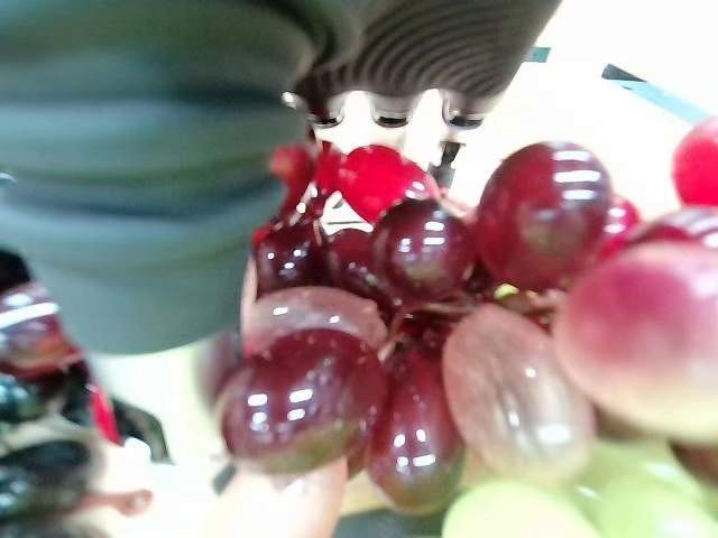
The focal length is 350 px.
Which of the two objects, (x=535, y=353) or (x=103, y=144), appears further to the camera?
(x=535, y=353)

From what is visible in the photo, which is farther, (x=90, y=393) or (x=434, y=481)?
(x=90, y=393)

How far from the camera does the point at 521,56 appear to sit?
0.227 feet

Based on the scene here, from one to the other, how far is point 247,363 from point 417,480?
0.035 metres

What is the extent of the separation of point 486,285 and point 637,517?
4.8 centimetres

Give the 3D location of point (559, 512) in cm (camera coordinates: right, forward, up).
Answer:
(3.9, 6.3, -4.0)

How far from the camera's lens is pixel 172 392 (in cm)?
5.4

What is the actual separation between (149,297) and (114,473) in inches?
2.56

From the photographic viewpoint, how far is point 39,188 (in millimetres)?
37

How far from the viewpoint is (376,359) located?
66 mm

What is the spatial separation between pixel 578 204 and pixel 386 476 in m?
0.060

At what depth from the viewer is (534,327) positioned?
0.211 ft

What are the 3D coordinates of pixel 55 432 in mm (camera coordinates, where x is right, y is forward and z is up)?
(-67, 83, -34)

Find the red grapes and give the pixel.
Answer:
(404, 291)

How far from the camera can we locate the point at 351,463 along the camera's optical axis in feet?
0.216

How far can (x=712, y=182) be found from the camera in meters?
0.107

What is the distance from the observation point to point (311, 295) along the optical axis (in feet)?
0.247

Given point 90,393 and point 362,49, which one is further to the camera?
point 90,393
